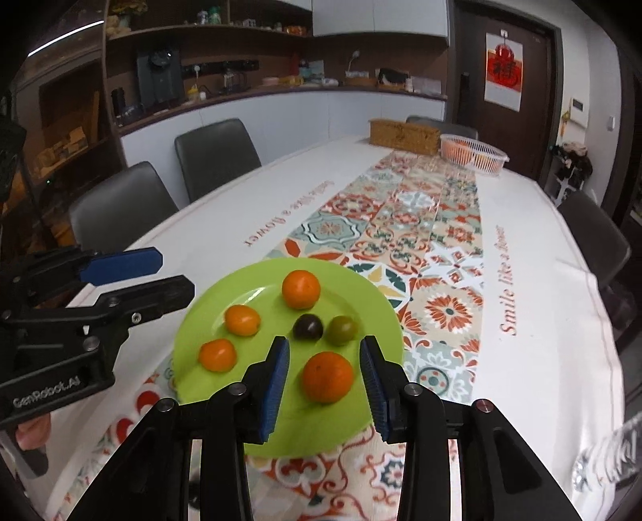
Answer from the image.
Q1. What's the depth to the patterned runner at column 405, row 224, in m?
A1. 0.392

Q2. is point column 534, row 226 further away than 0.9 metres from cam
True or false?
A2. False

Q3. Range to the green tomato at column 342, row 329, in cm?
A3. 21.5

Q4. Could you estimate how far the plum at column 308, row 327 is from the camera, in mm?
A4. 219

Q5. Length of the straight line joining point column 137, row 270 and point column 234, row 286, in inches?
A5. 5.8

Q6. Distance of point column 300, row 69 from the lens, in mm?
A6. 1653

